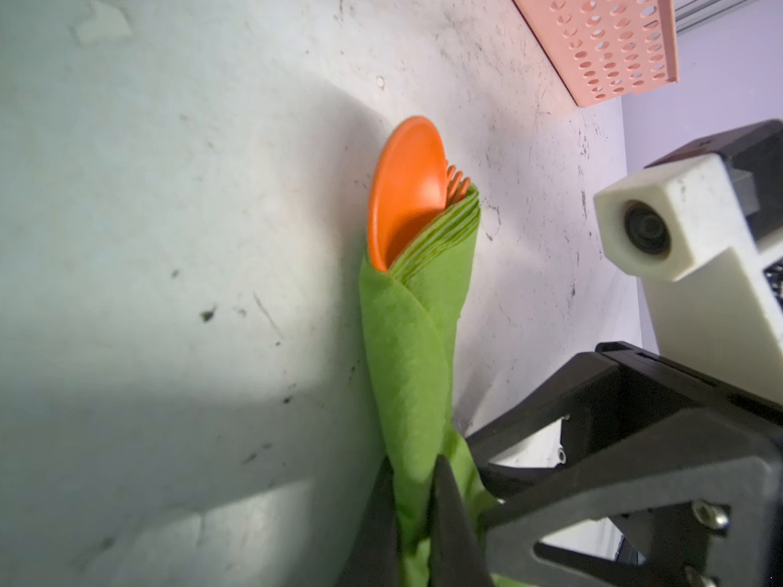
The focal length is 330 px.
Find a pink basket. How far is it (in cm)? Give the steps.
Location: (609, 41)
Opposite edges: (546, 53), (676, 53)
Apparent span = 676 - 546 = 130 px
Actual span: about 10.4 cm
Distance from the camera = focal length * actual span / apparent span = 330 * 10.4 / 130 = 26.4 cm
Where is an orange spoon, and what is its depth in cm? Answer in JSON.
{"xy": [416, 186], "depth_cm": 10.0}
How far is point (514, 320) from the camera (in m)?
0.187
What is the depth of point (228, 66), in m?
0.077
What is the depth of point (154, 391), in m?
0.063
